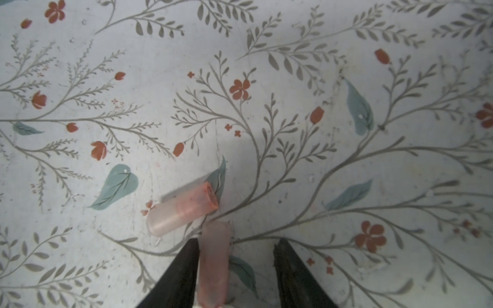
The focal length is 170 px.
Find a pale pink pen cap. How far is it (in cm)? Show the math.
Pixel: (172, 214)
Opposite edges: (147, 226), (214, 193)
Apparent size = sqrt((214 - 147)^2 + (226 - 193)^2) = 75 px
Physical size: about 4.3 cm
Depth = focal length * physical size / apparent size = 170 * 4.3 / 75 = 9.7 cm
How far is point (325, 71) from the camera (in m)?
0.103
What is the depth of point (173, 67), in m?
0.110
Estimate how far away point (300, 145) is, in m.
0.100
